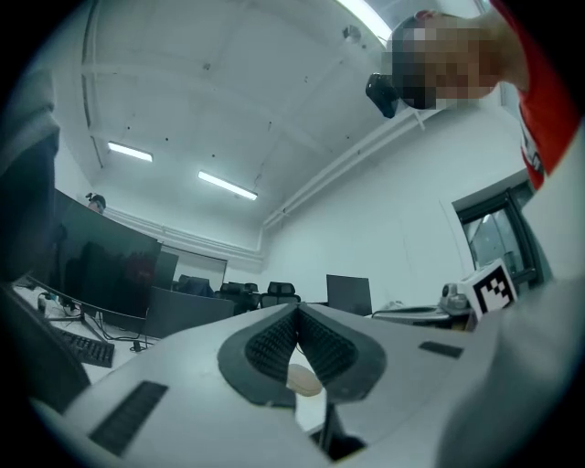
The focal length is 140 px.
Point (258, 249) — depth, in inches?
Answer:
It's about 129.0 in away.
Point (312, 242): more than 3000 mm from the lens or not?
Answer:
no
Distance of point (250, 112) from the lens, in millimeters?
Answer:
About 1637 mm.
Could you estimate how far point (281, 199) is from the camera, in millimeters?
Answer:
Approximately 3412 mm.
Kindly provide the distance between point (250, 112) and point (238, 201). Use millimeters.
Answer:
approx 2313 mm
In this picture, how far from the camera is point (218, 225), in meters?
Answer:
Roughly 3.414 m from the viewpoint.
